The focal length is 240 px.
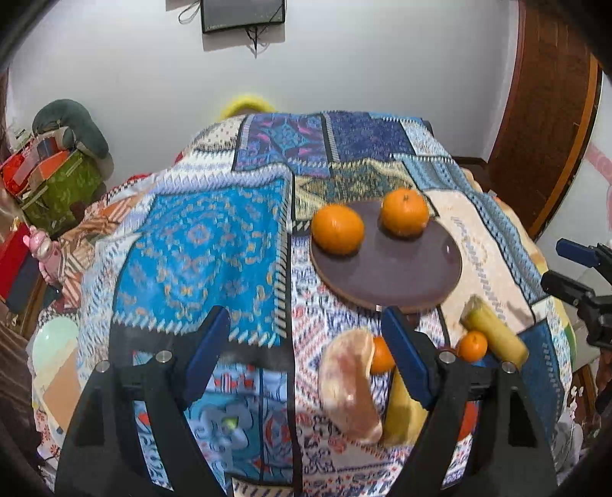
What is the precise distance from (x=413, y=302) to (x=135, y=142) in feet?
4.954

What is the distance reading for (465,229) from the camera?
316mm

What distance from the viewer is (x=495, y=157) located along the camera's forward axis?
4.962 ft

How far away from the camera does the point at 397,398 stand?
0.158m

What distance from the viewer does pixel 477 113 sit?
1.322 metres

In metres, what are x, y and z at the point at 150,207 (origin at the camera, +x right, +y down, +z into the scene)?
(-0.274, -0.072, 0.345)

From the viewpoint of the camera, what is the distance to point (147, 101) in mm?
864

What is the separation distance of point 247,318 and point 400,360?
181mm

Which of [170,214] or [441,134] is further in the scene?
[441,134]

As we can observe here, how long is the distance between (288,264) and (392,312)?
176mm

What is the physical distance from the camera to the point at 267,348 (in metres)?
0.217

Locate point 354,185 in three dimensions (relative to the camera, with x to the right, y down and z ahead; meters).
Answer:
(0.088, -0.114, 0.410)

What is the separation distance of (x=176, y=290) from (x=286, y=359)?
0.458 feet

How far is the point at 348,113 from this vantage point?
0.576 metres

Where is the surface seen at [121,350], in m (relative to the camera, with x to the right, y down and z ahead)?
(-0.203, 0.112, 0.182)

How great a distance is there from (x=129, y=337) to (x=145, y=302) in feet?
0.152

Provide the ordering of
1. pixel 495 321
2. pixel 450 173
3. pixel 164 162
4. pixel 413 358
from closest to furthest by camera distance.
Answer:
pixel 413 358
pixel 495 321
pixel 450 173
pixel 164 162

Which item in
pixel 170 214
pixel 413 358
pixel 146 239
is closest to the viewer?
pixel 413 358

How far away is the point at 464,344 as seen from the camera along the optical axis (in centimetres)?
18.8

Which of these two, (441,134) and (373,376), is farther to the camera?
(441,134)

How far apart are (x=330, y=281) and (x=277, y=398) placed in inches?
5.10

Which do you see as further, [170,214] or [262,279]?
[170,214]

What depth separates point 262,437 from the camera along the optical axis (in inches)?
5.75
